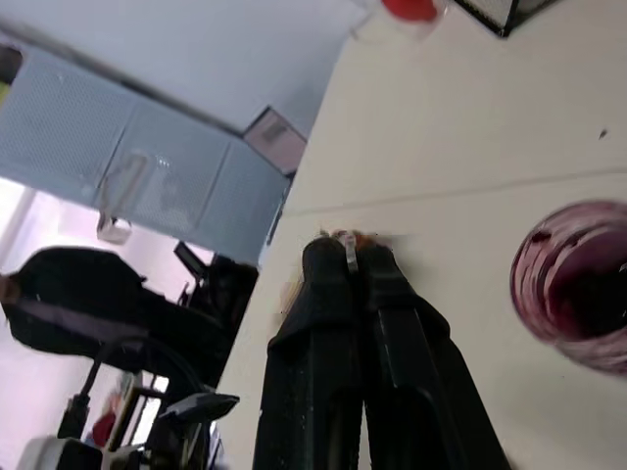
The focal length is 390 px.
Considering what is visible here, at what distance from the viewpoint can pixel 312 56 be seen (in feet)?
2.995

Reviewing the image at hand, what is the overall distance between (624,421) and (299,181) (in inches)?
24.69

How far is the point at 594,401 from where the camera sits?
176mm

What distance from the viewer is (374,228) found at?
41.8 cm

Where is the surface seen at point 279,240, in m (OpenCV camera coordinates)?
(-0.055, 0.010, 0.711)

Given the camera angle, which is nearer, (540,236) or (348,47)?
(540,236)

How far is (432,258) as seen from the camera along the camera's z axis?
0.315m

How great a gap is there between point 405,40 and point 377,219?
301mm

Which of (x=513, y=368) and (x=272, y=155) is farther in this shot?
(x=272, y=155)

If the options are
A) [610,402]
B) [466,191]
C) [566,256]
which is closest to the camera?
[566,256]

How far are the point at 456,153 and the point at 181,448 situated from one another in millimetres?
337

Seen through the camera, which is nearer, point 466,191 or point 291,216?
point 466,191

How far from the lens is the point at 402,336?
0.062 meters

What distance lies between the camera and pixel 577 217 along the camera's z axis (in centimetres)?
13.3

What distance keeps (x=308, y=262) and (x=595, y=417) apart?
17.6cm

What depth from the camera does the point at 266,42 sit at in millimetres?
925

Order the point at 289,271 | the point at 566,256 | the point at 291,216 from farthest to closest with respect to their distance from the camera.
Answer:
the point at 291,216 → the point at 289,271 → the point at 566,256

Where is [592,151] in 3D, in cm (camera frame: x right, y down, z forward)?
(16.9, -5.0, 22.6)

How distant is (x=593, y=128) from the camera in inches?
9.08

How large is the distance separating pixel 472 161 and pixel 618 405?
20.3 cm

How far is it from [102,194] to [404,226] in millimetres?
1404

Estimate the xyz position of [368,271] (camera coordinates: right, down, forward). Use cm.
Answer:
(1.2, 0.8, 8.0)

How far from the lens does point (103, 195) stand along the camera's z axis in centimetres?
145.6
